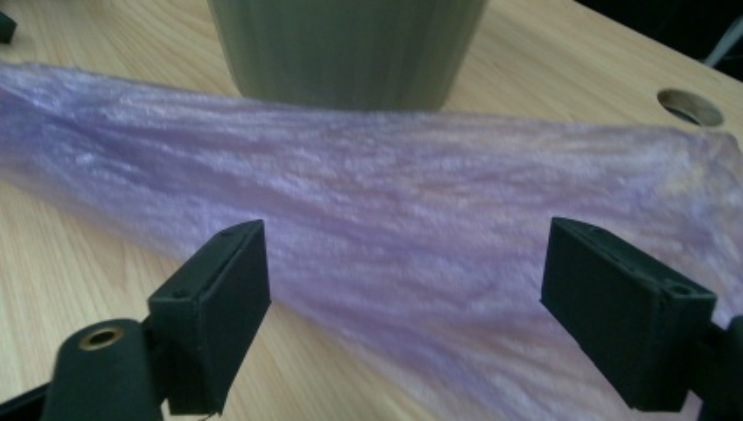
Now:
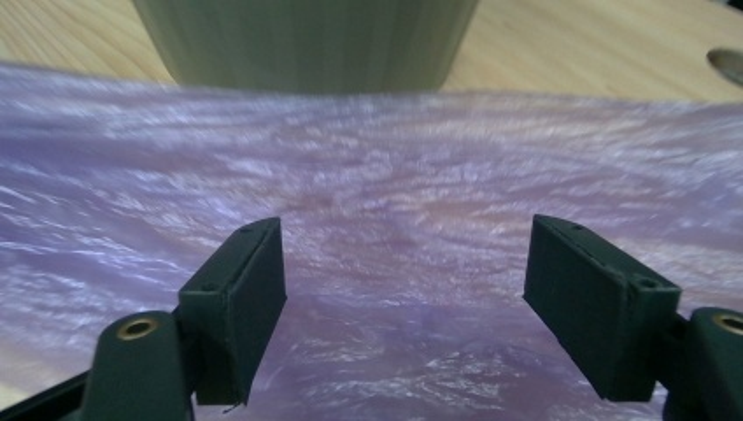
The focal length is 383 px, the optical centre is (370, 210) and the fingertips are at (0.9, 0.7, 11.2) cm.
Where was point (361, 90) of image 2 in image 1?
[378, 108]
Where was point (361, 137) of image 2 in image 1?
[376, 138]
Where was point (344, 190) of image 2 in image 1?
[364, 174]
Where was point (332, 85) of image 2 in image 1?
[359, 101]
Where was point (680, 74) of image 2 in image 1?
[633, 107]
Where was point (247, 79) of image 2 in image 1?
[304, 95]
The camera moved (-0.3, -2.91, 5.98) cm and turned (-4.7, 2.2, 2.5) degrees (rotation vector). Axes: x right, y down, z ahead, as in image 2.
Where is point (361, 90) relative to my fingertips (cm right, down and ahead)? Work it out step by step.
Match in image 1: (378, 108)
Lens distortion: small, but the point shifts too little to triangulate reliably
Depth by eye: about 17.2 cm
Right of the camera = (x - centre x) * depth / focal length = (361 - 370) * 17.2 / 383 = -0.4 cm
Down from the camera = (y - centre y) * depth / focal length = (90 - 210) * 17.2 / 383 = -5.4 cm
From the fingertips = (right, down, depth) - fingertips = (-0.4, -5.4, 17.2) - (0.9, 0.7, 11.2) = (-1.3, -6.1, 6.0) cm
Between the fingers? no
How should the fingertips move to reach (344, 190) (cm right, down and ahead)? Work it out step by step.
Match in image 1: (364, 174)
Lens distortion: small
Without the rotation = (364, 174) rotated by (4.7, -2.2, -2.5) degrees = (347, 143)
Disparity in y = 143 - 190 = -47 px
Pixels from centre = 143 - 210 = -67 px
Depth = (focal length * move down - pixels from centre * move ahead) / disparity = (383 * (-2.91) - (-67) * 5.98) / (-47) = (-1114.53 - (-400.66)) / (-47) = -713.87 / (-47) = 15.2 cm
Right of the camera = (x - centre x) * depth / focal length = (344 - 370) * 15.2 / 383 = -1.0 cm
Down from the camera = (y - centre y) * depth / focal length = (190 - 210) * 15.2 / 383 = -0.8 cm
From the fingertips = (right, down, depth) - fingertips = (-1.0, -0.8, 15.2) - (0.9, 0.7, 11.2) = (-1.9, -1.5, 4.0) cm
Between the fingers? no
